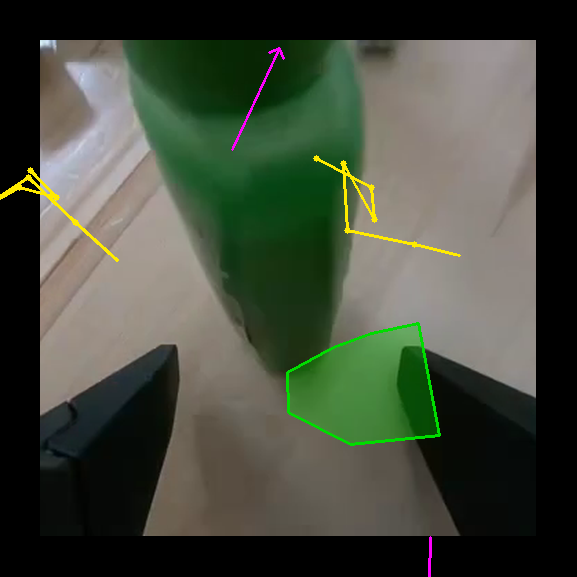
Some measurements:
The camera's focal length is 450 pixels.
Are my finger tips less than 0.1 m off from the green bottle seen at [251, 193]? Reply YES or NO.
YES
